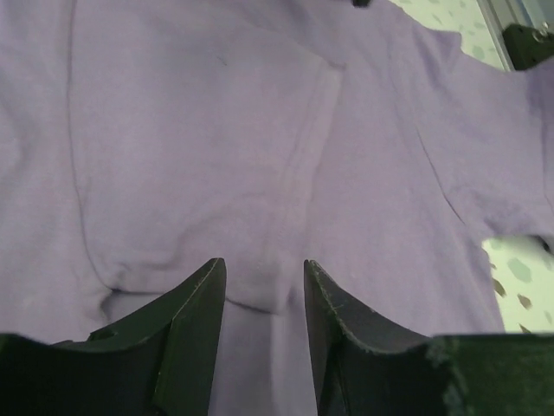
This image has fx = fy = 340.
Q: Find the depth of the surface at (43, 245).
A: ~15.8 cm.
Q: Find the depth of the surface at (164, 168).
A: ~19.0 cm.
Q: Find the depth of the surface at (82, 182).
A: ~17.3 cm.
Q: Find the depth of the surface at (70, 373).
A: ~4.3 cm.
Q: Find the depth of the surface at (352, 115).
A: ~24.6 cm.
